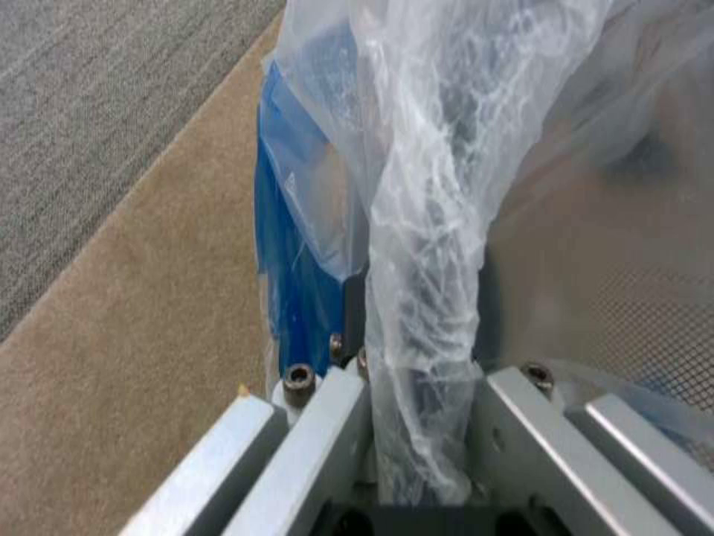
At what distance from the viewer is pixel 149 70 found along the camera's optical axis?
1.782ft

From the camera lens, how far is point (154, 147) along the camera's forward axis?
1.615 feet

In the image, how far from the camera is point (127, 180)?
18.42 inches

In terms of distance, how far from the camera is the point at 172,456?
35.4 cm

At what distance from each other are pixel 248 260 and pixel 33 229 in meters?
0.258

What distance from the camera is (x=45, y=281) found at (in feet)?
1.337

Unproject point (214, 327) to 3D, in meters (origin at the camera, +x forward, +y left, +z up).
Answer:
(0.405, 0.156, -0.047)

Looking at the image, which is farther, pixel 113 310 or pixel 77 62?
pixel 77 62

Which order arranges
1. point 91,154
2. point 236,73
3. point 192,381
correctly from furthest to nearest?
point 236,73 > point 91,154 > point 192,381

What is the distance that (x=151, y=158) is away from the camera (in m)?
0.485

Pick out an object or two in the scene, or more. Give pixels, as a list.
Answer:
- blue wall (294,298)

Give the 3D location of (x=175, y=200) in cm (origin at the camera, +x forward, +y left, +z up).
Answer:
(46.0, 22.7, 6.8)

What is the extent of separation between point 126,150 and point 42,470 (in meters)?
0.303

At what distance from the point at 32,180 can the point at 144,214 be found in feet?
0.496

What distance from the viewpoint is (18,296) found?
0.399 metres

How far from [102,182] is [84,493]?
0.928 ft

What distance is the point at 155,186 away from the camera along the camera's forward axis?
464 millimetres

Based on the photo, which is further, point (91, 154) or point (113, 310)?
point (91, 154)
